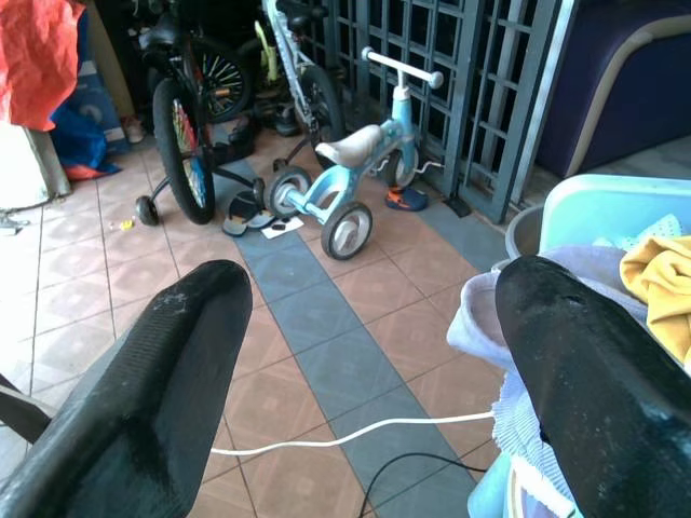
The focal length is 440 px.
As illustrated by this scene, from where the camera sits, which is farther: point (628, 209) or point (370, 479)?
point (370, 479)

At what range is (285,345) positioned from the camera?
1088 millimetres

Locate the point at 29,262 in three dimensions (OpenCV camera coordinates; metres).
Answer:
(-1.007, 0.021, 1.375)

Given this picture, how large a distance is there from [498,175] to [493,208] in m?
0.105

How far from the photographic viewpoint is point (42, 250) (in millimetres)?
1416

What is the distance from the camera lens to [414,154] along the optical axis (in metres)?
1.463

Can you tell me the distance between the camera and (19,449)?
0.913 meters

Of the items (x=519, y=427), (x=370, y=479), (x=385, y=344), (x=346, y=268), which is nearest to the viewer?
(x=519, y=427)

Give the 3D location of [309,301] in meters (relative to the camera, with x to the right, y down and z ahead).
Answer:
(-0.112, 0.122, 1.189)

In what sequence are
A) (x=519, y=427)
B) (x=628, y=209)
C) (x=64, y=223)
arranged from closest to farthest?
(x=519, y=427), (x=628, y=209), (x=64, y=223)

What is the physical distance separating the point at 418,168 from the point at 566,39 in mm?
575

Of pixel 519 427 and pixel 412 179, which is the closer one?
pixel 519 427

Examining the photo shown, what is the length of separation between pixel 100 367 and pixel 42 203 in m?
1.913

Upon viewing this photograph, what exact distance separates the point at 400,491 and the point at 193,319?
89.2 centimetres

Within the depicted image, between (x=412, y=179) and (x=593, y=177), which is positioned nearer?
(x=593, y=177)

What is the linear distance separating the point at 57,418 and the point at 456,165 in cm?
143.2

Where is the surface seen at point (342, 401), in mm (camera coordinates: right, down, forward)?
(-19, 322, 973)

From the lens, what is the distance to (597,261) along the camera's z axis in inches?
11.70

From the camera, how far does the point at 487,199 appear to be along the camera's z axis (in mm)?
1384

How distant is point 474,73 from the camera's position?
4.142ft

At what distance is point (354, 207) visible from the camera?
1.229 m

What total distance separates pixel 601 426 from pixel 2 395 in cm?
104.1

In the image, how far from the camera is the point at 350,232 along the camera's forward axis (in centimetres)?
125.4
